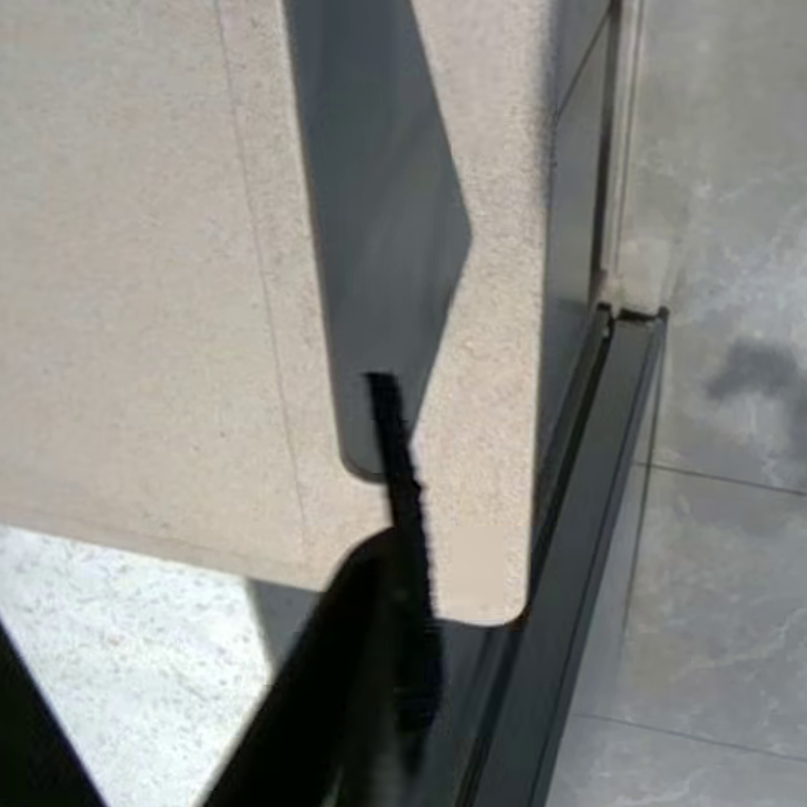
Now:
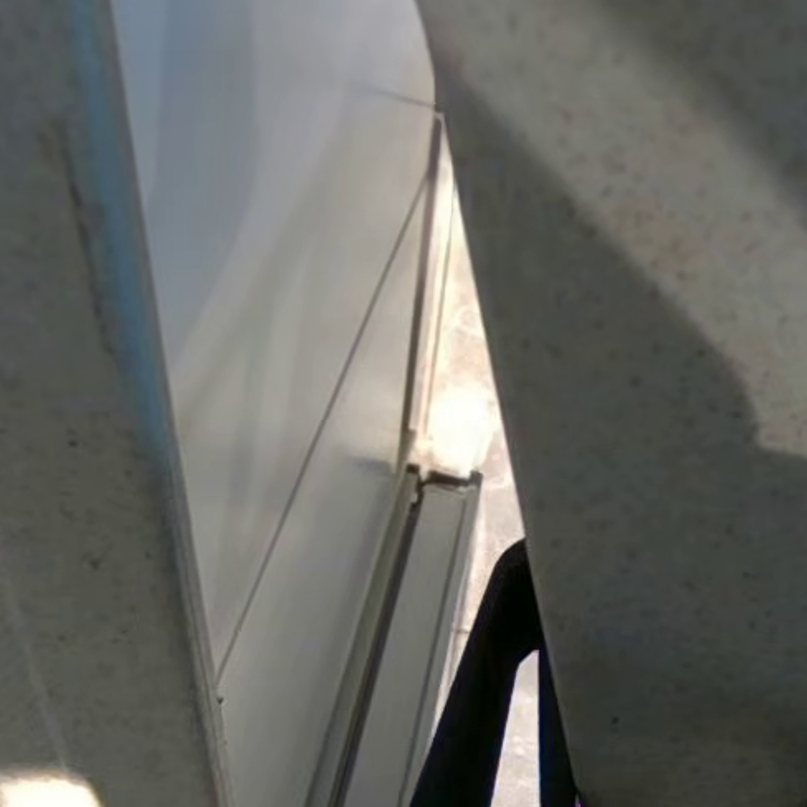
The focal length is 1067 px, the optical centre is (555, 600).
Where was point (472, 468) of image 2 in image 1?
[660, 304]
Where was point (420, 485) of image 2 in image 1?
[611, 321]
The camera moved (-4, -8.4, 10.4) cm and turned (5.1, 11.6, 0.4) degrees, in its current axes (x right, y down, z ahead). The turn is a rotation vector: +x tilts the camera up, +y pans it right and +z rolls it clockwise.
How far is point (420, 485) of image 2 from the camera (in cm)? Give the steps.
Same point in image 1: (611, 321)
Lens distortion: small
Without the rotation = (611, 321) rotated by (-5.1, -11.6, -0.4) degrees = (393, 419)
Disparity in y = 419 - 485 = -66 px
Pixels from centre = 419 - 600 = -181 px
Depth = (focal length · move down - pixels from centre · move ahead) / disparity = (1067 · (-8.4) - (-181) · 10.4) / (-66) = (-8962.8 - (-1882.4)) / (-66) = -7080.4 / (-66) = 107.3 cm
